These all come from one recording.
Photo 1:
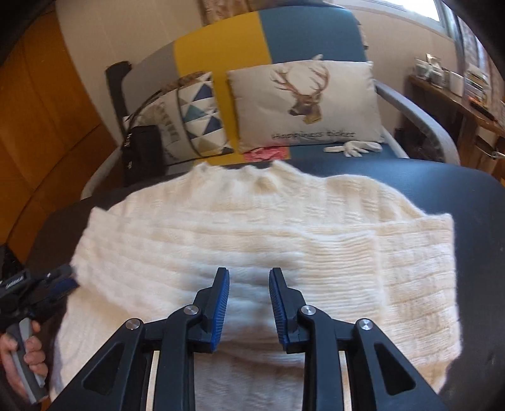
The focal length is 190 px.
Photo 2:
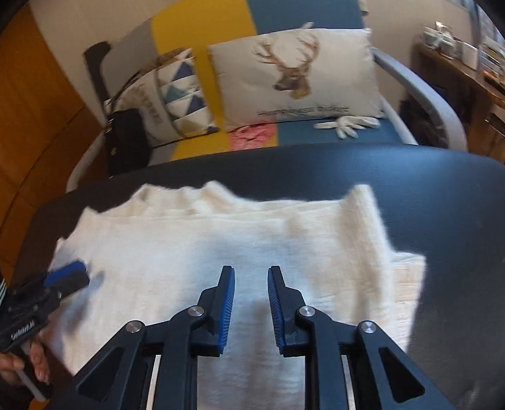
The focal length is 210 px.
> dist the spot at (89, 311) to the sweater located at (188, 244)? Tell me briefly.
Around 14.4cm, point to point.
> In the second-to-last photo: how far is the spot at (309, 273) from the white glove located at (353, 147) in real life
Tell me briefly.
Best guess: 54.8cm.
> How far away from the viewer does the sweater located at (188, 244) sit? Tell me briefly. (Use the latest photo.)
18.3cm from the camera.
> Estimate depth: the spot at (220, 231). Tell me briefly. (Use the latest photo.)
The depth is 18.6cm.
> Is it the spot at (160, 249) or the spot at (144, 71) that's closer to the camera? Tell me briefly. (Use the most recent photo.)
It's the spot at (160, 249).
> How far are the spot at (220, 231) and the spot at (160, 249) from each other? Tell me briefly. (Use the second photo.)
Around 6.6cm, point to point.
